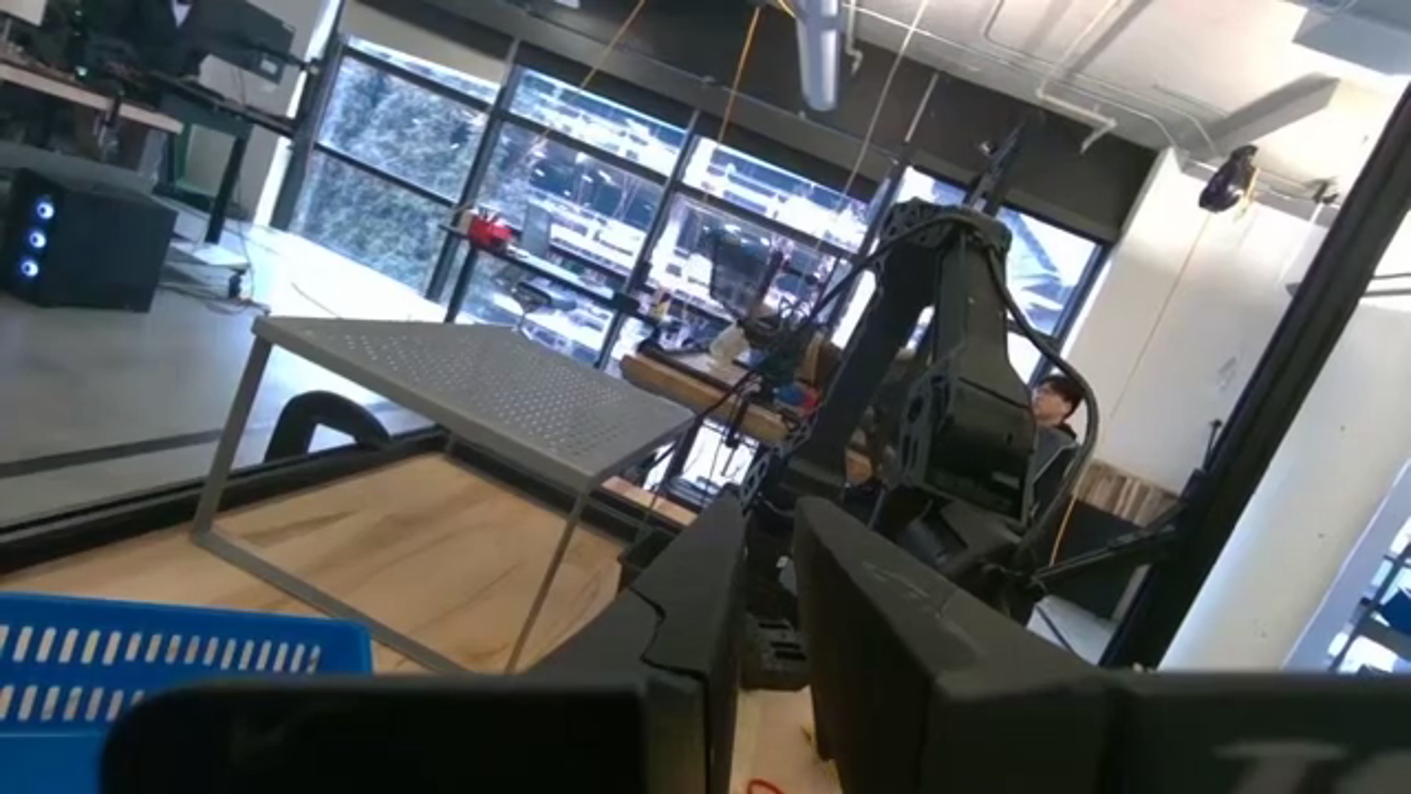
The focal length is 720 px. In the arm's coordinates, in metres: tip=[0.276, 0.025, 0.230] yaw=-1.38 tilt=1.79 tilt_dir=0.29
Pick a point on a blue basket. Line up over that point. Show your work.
Blue basket: pixel (95, 653)
Going straight down, the gripper lands: below the image
Offset right in the image ≈ -0.203 m
Offset up in the image ≈ 0.172 m
Image right, in the arm's axes = (cos(yaw), sin(yaw)) = (cos(-1.38), sin(-1.38)) = (0.190, -0.982)
Image up, in the arm's axes = (-sin(yaw), cos(yaw)) = (0.982, 0.190)
Move = offset right * image right + offset up * image up = -0.203 * (0.190, -0.982) + 0.172 * (0.982, 0.190) = (0.130, 0.232) m
New position = tip + move = (0.276, 0.025) + (0.130, 0.232) = (0.406, 0.257) m
Length of the move = sqrt(0.130^2 + 0.232^2) = 0.266 m
Lined up before the move (within 0.02 m)? 0.266 >= 0.02, so no
